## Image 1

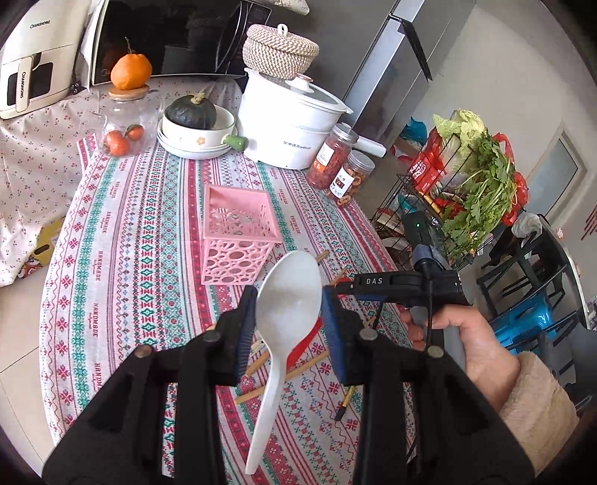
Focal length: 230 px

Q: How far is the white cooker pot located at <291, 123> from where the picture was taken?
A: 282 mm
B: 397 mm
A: B: 397 mm
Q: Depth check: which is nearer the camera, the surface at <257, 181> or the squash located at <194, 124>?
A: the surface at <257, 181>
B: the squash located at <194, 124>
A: B: the squash located at <194, 124>
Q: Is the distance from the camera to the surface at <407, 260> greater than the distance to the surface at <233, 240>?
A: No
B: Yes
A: B: Yes
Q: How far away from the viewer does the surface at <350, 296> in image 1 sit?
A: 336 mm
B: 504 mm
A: A: 336 mm
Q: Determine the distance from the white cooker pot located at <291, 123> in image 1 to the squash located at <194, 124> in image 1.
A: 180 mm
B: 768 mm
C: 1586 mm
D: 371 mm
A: A: 180 mm
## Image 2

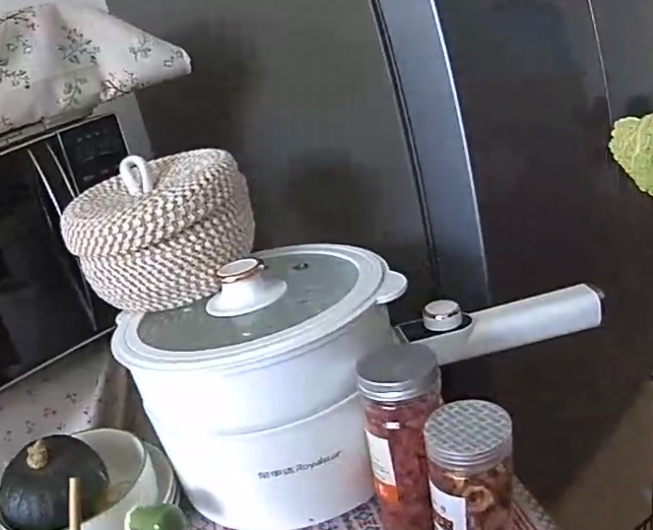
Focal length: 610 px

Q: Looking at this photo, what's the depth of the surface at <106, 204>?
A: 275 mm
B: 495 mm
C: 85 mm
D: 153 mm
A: B: 495 mm
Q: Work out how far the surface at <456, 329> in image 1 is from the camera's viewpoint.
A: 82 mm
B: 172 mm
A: B: 172 mm
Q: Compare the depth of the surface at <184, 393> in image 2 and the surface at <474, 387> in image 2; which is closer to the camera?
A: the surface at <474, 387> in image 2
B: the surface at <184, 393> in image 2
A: B: the surface at <184, 393> in image 2
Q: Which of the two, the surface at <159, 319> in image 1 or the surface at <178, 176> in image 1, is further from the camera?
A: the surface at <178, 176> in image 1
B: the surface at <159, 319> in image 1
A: A: the surface at <178, 176> in image 1
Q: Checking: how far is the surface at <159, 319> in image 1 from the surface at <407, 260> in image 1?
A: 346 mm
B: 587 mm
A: B: 587 mm
